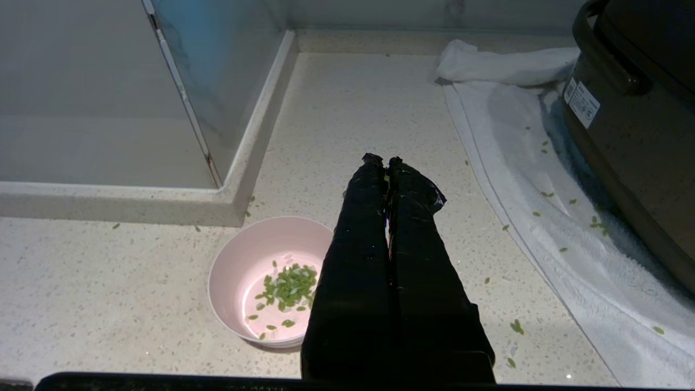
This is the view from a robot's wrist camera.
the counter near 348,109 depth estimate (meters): 0.53
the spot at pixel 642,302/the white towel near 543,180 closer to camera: spot at pixel 642,302
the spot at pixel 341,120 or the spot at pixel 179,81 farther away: spot at pixel 341,120
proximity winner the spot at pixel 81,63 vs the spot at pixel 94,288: spot at pixel 81,63
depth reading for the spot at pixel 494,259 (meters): 0.36
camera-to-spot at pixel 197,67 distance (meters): 0.30
